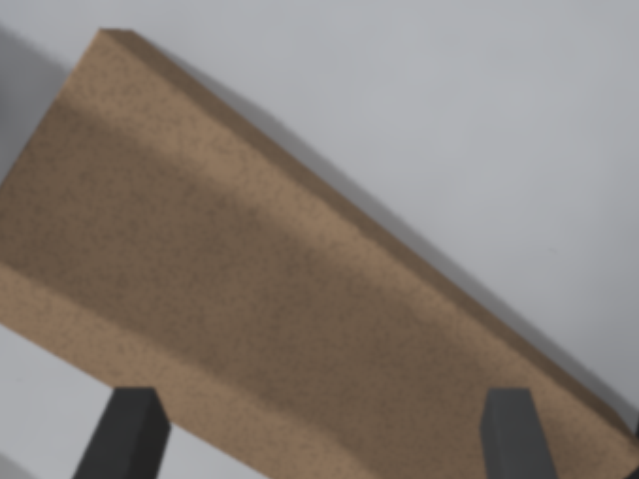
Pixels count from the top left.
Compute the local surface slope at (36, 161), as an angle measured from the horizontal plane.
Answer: ~0 deg
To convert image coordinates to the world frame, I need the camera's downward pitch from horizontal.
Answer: ~71 deg
